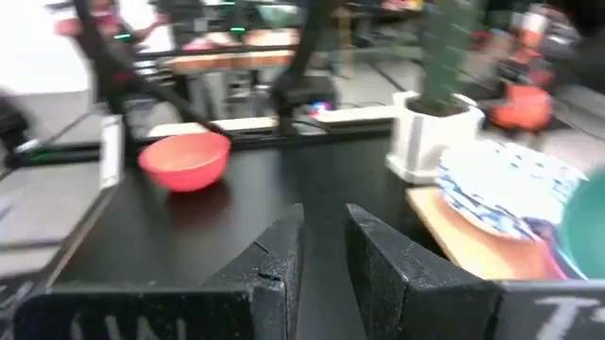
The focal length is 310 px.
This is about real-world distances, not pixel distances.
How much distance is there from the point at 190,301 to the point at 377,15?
444.3cm

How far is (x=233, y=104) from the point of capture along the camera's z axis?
2714mm

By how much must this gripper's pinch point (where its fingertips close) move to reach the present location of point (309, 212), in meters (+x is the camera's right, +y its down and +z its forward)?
(0.004, 0.053, 0.401)

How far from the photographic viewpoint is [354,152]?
26.80 inches

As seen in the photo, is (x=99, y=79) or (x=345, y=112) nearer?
(x=99, y=79)

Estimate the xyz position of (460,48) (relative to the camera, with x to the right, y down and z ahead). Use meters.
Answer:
(0.238, -0.180, 0.455)

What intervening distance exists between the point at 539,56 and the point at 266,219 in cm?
277.8

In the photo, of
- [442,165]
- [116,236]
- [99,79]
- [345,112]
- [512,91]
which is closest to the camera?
[442,165]

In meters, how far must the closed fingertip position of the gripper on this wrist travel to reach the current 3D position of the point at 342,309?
0.292

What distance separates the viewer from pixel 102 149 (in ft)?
2.322

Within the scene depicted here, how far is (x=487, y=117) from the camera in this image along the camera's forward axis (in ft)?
8.387

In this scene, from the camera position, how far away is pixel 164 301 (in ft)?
0.115

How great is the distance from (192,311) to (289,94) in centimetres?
64.3

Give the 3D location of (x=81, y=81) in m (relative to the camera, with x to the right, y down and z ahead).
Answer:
(-2.513, -1.009, 3.504)

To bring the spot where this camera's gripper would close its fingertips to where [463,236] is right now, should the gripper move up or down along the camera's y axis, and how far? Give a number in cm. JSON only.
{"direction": "down", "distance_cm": 6.7}

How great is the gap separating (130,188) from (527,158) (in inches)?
26.70

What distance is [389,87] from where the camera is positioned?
3.541 metres

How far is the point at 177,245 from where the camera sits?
458mm

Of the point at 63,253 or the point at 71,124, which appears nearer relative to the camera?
the point at 63,253

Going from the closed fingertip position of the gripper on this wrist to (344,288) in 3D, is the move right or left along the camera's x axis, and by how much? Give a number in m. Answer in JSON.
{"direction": "right", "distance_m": 0.044}

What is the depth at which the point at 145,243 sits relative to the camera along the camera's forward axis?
46.5 cm

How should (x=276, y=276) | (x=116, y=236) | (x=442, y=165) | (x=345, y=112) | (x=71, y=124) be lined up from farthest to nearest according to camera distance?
(x=71, y=124), (x=345, y=112), (x=116, y=236), (x=442, y=165), (x=276, y=276)

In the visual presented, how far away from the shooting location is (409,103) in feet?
1.809

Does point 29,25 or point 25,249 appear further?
point 29,25

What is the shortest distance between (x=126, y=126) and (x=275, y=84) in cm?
33.4

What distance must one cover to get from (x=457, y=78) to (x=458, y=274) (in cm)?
50.3

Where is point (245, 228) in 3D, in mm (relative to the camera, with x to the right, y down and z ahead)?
(-87, 92, 485)
